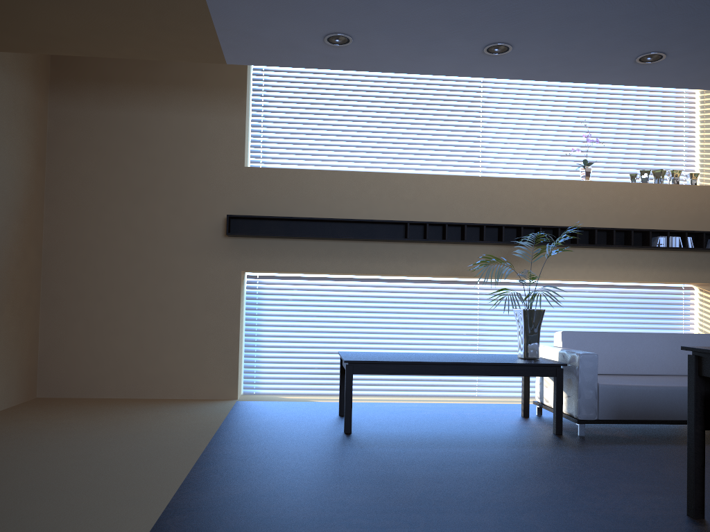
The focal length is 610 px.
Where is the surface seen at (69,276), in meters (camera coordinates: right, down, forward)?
(-3.03, -0.07, 6.53)

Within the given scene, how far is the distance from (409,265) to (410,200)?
73cm

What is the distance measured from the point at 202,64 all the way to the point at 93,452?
4.34 metres

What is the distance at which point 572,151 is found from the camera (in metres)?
7.19

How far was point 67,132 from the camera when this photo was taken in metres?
6.58

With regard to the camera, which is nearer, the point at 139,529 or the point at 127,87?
the point at 139,529

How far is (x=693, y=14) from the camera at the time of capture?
404 cm

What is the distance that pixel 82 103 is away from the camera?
6.60 m

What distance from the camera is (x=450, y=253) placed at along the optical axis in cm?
688

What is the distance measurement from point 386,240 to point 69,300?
3.44 metres

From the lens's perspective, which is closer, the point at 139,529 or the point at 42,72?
the point at 139,529

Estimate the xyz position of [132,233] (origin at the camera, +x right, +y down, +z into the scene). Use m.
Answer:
(-2.39, -0.53, 6.60)

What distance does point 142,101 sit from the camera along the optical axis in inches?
262

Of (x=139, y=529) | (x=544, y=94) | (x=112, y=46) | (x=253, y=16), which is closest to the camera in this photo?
(x=139, y=529)

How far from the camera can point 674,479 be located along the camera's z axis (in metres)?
3.92

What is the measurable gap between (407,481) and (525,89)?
535cm

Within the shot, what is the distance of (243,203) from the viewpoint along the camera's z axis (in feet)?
22.0

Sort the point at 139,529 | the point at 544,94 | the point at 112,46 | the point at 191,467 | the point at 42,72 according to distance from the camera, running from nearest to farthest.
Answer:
1. the point at 139,529
2. the point at 191,467
3. the point at 112,46
4. the point at 42,72
5. the point at 544,94

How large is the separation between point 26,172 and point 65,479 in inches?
145

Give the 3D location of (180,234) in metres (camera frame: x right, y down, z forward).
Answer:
(-1.88, -0.52, 6.64)

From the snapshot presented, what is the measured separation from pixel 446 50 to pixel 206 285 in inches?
138

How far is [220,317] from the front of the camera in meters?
6.65

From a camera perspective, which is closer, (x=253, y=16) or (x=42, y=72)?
(x=253, y=16)
